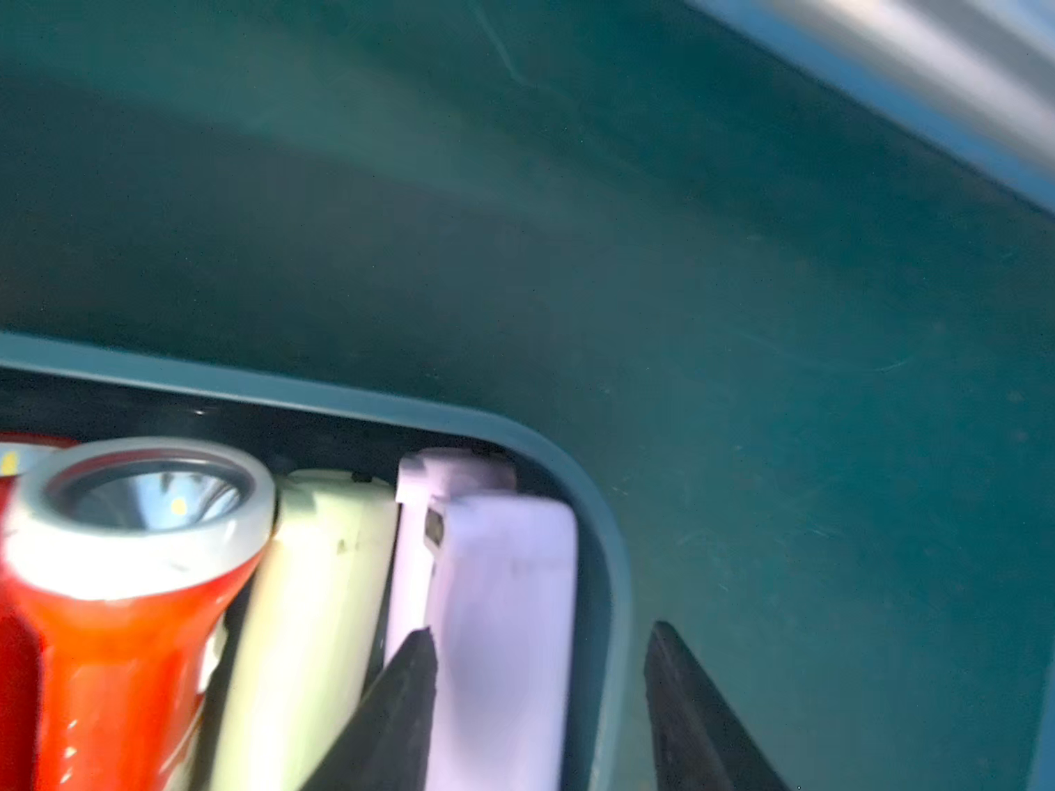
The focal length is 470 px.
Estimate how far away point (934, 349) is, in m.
0.239
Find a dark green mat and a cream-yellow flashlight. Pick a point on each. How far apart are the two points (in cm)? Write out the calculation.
Dark green mat: at (799, 362), depth ≈ 21.5 cm
Cream-yellow flashlight: at (308, 615), depth ≈ 13.5 cm
Difference across the image ≈ 20.3 cm
Depth difference = 21.5 − 13.5 = 8.0 cm
Distance = √(difference across the image² + depth difference²) = √(20.3² + 8.0²) = 21.8 cm
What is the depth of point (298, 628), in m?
0.135
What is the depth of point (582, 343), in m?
0.186
